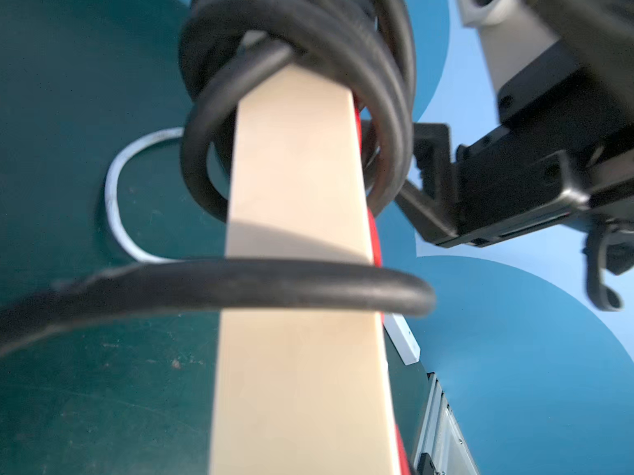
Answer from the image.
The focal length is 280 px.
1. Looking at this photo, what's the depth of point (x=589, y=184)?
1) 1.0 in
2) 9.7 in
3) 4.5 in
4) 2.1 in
3
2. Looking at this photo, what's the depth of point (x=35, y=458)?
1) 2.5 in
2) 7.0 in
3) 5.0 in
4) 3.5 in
3
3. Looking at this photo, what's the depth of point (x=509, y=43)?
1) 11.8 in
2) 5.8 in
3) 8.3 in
2
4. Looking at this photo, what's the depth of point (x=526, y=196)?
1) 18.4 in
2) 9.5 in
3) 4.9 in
3
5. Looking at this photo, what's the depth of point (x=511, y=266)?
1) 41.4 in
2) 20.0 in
2
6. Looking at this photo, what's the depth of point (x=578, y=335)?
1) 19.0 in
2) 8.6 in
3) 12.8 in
1
